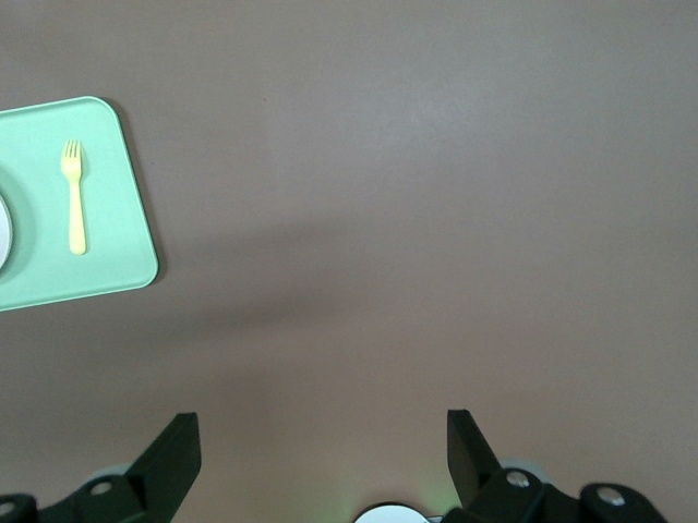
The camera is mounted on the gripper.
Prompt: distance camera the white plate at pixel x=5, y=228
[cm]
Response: 58.8 centimetres.

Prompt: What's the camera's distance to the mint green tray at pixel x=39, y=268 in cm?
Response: 60.6 centimetres.

